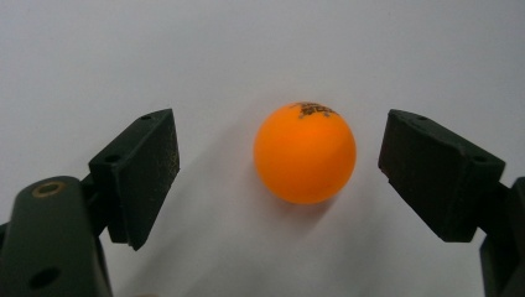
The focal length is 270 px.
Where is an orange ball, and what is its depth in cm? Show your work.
Pixel: (305, 142)
Edge pixels: (254, 153), (355, 153)
Span in pixels = 355 − 254 = 101 px
Real span ≈ 3.7 cm
Distance from the camera = focal length × real span / span in pixels = 270 × 3.7 / 101 = 9.9 cm
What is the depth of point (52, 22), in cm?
14.4
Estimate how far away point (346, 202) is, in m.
0.12
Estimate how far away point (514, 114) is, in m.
0.15
